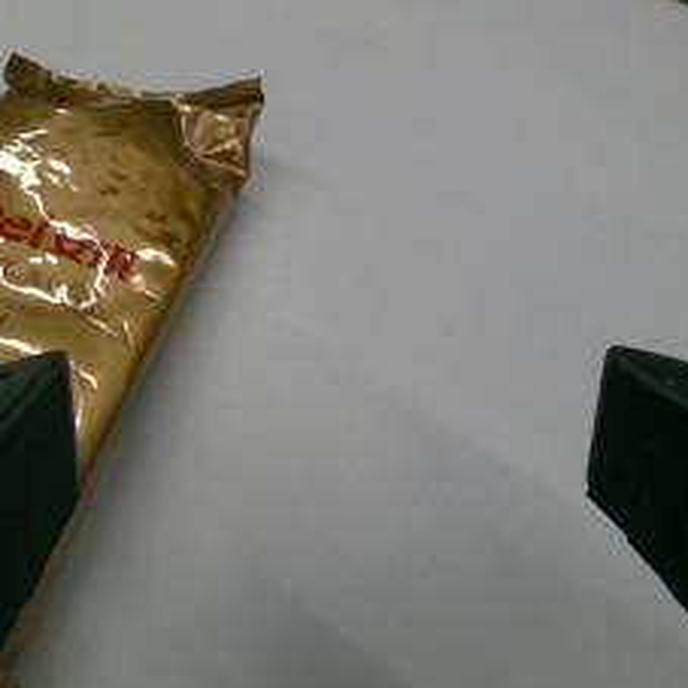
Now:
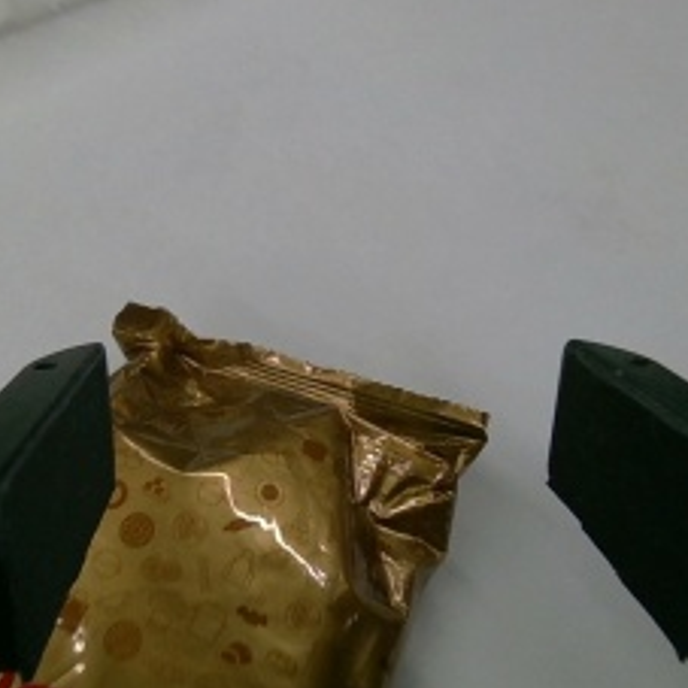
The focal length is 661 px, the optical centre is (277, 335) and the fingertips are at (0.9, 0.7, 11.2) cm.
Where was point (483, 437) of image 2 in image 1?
[261, 98]
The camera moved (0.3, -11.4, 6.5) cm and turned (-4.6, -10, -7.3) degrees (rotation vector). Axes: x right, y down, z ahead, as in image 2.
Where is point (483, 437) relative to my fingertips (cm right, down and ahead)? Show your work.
In image 1: (261, 98)
Lens distortion: small
Without the rotation = (261, 98) rotated by (4.6, 10, 7.3) degrees = (414, 39)
Parallax in y = 39 - 437 = -398 px
Pixels from centre = 39 - 335 = -296 px
Depth = (focal length * move down - pixels from centre * move ahead) / parallax = (661 * (-11.4) - (-296) * 6.5) / (-398) = (-7535.4 - (-1924)) / (-398) = -5611.4 / (-398) = 14.1 cm
Right of the camera = (x - centre x) * depth / focal length = (483 - 277) * 14.1 / 661 = 4.4 cm
Down from the camera = (y - centre y) * depth / focal length = (437 - 335) * 14.1 / 661 = 2.2 cm
From the fingertips = (right, down, depth) - fingertips = (4.4, 2.2, 14.1) - (0.9, 0.7, 11.2) = (3.5, 1.5, 2.9) cm
Between the fingers? no
